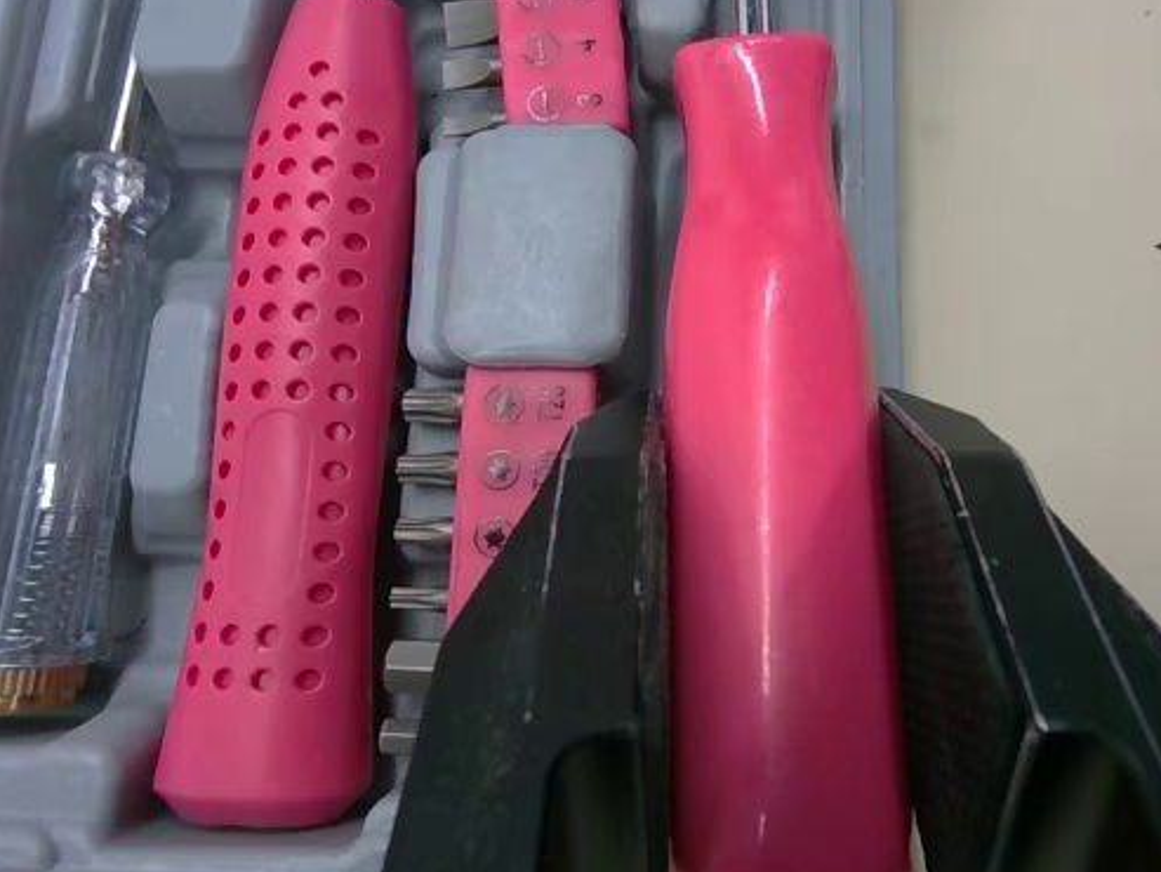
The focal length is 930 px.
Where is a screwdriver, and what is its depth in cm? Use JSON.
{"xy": [790, 767], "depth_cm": 7.1}
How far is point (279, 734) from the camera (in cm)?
9.3
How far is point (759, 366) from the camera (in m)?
0.086
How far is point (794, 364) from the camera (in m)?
0.086
